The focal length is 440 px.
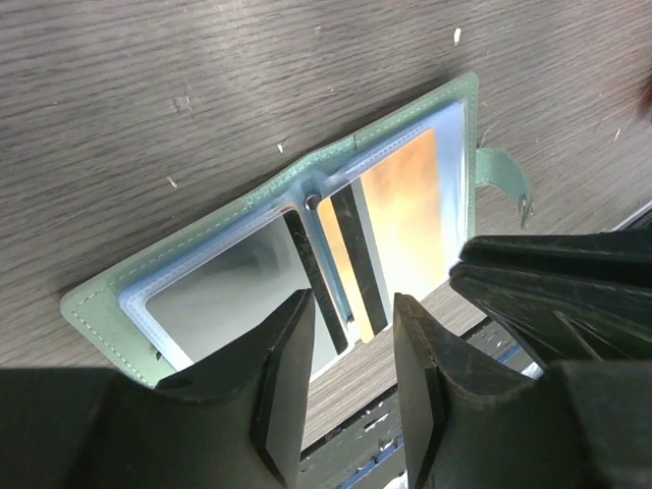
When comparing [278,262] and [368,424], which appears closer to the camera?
[278,262]

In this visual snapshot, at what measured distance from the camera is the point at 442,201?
0.625 ft

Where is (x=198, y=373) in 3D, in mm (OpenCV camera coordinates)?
(-22, 23, 79)

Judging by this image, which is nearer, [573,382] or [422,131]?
[573,382]

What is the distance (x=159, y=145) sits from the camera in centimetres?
12.1

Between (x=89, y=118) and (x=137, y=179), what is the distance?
0.019 meters

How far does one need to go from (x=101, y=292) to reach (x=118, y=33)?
2.77 inches

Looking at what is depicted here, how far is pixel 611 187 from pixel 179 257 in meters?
0.318

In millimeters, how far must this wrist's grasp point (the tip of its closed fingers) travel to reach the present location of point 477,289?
45

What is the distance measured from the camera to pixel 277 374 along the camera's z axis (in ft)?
0.273

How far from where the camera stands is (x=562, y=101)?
0.724 feet

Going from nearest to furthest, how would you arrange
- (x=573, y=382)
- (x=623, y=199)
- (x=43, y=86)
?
(x=573, y=382)
(x=43, y=86)
(x=623, y=199)

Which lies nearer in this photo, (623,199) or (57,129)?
(57,129)

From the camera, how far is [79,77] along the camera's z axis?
4.11 inches

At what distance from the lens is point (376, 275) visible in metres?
0.186

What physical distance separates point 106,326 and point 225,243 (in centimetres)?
4.3

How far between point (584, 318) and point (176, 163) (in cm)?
13.0

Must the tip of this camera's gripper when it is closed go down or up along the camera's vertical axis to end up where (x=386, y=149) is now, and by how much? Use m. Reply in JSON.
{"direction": "up", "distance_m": 0.053}

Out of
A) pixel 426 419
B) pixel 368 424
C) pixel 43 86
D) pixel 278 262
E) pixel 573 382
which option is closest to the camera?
pixel 573 382

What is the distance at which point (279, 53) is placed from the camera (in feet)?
0.416

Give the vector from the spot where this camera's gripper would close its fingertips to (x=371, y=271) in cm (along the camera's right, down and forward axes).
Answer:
(1.1, -0.8, 3.4)

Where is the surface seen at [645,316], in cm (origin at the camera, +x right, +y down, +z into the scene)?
(9.1, 2.0, 11.7)

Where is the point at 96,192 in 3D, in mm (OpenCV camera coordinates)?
(-59, -14, 118)

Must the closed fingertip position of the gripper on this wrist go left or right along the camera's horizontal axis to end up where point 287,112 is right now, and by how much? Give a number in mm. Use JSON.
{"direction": "left", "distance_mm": 20}

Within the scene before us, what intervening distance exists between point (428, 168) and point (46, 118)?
0.126m

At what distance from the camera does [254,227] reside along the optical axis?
0.143 metres

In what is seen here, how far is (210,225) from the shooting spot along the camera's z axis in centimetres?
14.0
